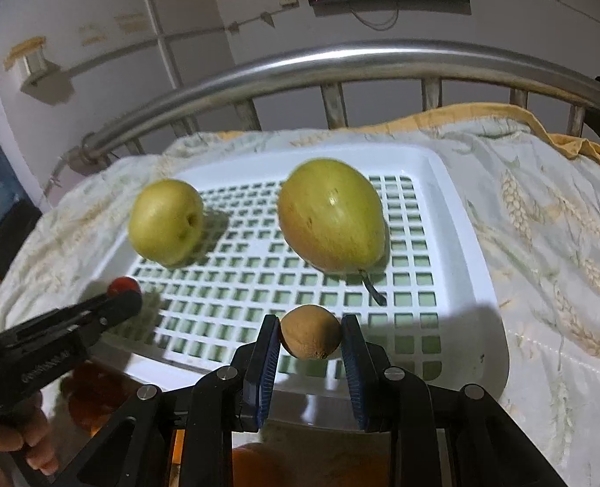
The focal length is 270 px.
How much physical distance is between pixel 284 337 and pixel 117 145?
0.577m

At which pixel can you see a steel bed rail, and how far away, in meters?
(352, 61), 0.285 meters

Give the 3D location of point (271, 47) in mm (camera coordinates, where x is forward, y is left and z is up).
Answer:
(1124, 158, 1025)

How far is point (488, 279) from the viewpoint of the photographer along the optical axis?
122 mm

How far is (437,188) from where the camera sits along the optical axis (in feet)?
0.635

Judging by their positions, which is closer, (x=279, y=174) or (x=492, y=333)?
(x=492, y=333)

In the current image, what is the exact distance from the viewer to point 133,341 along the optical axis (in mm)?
169

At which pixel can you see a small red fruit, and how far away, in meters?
[124, 285], 0.172 meters

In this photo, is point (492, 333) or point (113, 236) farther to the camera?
point (113, 236)

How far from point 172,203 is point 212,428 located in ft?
0.562

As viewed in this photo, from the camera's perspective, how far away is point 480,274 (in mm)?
125

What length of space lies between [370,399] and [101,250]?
36.5 cm

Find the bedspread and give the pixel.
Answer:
[571,246]

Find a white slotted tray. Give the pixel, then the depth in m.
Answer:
(474, 241), 0.142 m

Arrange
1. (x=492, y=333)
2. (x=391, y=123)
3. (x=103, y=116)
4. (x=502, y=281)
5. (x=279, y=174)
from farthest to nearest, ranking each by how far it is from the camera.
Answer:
(x=103, y=116)
(x=391, y=123)
(x=279, y=174)
(x=502, y=281)
(x=492, y=333)

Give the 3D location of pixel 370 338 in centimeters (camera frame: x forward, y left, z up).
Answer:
(14.0, -3.9, -5.3)

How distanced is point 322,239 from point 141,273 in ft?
0.610

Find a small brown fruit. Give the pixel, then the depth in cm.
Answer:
[310, 331], 11.1 cm

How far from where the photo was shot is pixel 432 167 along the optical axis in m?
0.211

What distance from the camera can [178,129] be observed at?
41.8cm

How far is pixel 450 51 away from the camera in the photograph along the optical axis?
0.238 metres

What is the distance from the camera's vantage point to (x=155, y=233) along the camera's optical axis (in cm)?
18.3
